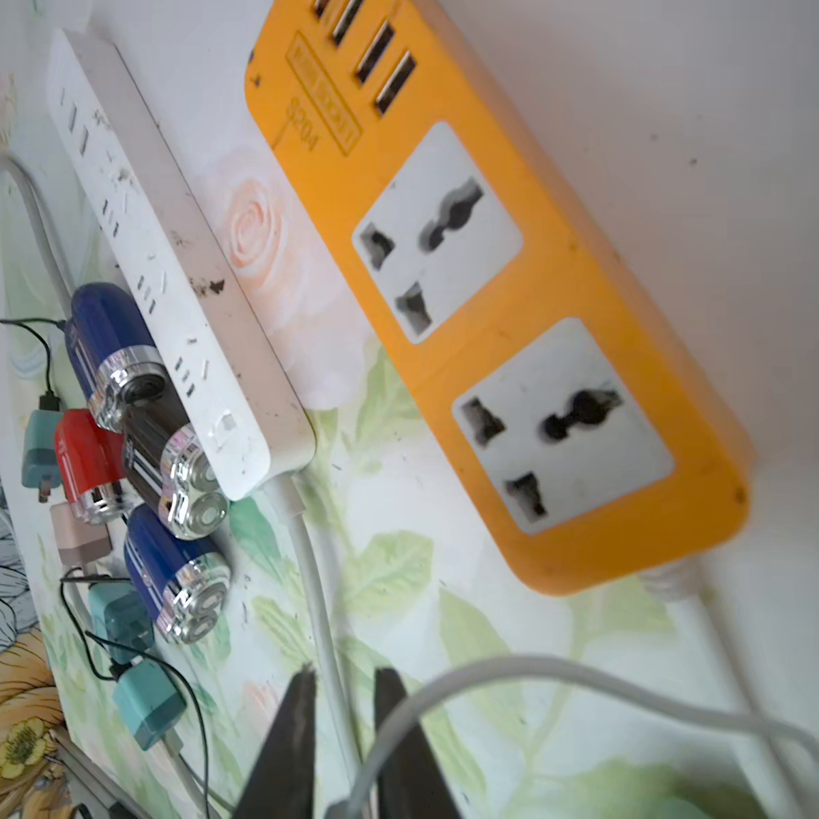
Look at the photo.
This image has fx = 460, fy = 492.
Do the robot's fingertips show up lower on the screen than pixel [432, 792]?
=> No.
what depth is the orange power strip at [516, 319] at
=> Approximately 0.099 m.
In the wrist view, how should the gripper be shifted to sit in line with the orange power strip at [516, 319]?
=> Shift 0.036 m to the right and 0.063 m up.
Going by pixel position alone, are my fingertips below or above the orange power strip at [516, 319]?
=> In the image, the fingertips are below the orange power strip at [516, 319].
